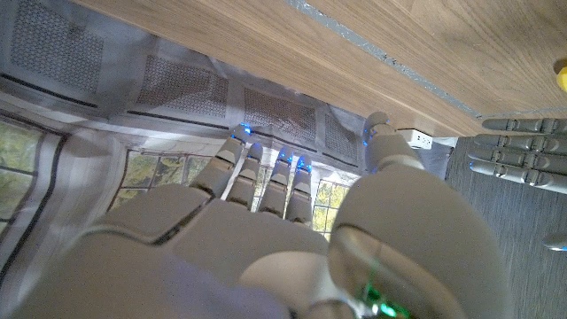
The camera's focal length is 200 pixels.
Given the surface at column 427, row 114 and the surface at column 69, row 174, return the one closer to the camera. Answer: The surface at column 69, row 174
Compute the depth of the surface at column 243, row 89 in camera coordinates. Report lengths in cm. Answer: Roughly 48.0 cm
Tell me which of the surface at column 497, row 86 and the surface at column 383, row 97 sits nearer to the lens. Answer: The surface at column 497, row 86
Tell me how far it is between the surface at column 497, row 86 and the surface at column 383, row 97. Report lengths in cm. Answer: Roughly 19.7 cm
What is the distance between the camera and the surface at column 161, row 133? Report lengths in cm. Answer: Roughly 39.7 cm
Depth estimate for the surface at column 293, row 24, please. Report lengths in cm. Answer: Roughly 29.6 cm
